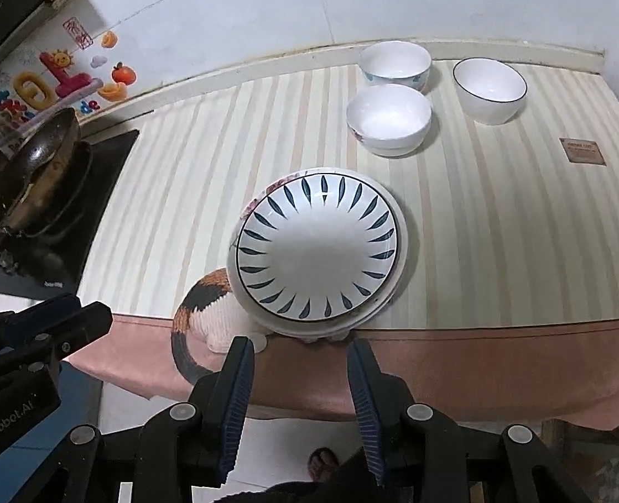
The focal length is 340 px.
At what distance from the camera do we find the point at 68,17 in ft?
1.411

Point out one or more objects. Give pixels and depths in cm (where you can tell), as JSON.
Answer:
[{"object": "flowered bowl", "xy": [388, 117], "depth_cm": 47.3}, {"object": "blue-leaf plate", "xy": [317, 249], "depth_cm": 40.0}, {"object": "blue-patterned bowl", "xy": [394, 61], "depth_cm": 49.2}, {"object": "wok", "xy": [43, 166]}, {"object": "floral plate", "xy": [249, 211], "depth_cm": 41.4}, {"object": "dark-rimmed bowl", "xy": [490, 85], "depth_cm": 45.1}]

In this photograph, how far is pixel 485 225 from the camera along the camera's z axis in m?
0.379

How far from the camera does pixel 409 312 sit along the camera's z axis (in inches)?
14.28

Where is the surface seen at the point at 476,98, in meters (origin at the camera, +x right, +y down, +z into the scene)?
(0.237, -0.216, 0.404)

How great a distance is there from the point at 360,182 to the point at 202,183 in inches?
10.62

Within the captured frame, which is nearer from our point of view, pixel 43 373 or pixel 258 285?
pixel 43 373

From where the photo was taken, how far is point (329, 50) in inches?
21.45

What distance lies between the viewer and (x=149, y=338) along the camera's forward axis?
427mm

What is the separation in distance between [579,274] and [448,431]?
1.292 feet

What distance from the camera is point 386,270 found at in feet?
1.162

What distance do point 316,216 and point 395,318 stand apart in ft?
0.510

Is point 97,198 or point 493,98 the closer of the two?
point 493,98

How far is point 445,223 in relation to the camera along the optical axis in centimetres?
39.3

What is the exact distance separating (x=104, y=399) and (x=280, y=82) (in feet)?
4.916

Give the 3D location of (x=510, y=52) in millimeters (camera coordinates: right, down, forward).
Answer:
(376, -370, 468)

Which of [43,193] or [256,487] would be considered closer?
[43,193]

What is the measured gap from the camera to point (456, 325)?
13.48 inches
